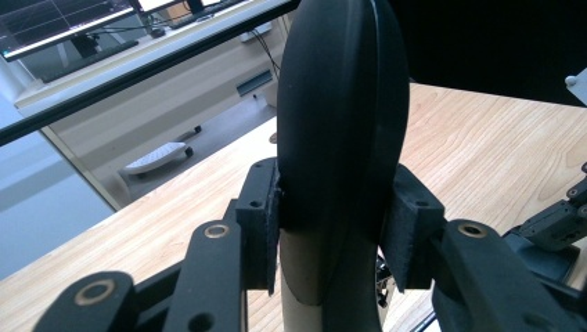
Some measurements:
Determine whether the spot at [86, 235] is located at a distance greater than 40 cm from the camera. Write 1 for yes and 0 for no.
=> 1
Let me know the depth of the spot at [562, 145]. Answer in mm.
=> Relative to the camera, the spot at [562, 145] sits at a depth of 335 mm.
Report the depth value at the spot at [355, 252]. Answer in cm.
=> The range from the camera to the spot at [355, 252] is 8 cm.
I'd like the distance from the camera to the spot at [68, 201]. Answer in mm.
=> Along the camera's viewing axis, the spot at [68, 201] is 1246 mm out.
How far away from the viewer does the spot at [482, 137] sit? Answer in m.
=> The z-distance from the camera to the spot at [482, 137] is 0.39 m.
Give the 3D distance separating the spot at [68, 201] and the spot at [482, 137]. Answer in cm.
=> The distance from the spot at [68, 201] to the spot at [482, 137] is 148 cm.
